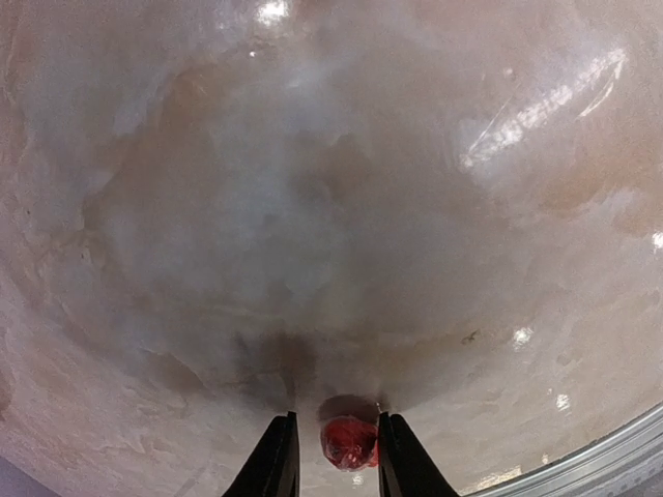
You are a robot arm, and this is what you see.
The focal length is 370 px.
Sweeping your eyes across the image from right to left, which do you reach first, the red earbud near 349,442 or the metal rail near 622,445?
A) the metal rail B) the red earbud
=> A
If the red earbud near 349,442 is dragged toward the metal rail near 622,445, which side of the red earbud near 349,442 leads, left or right?
A) left B) right
=> B
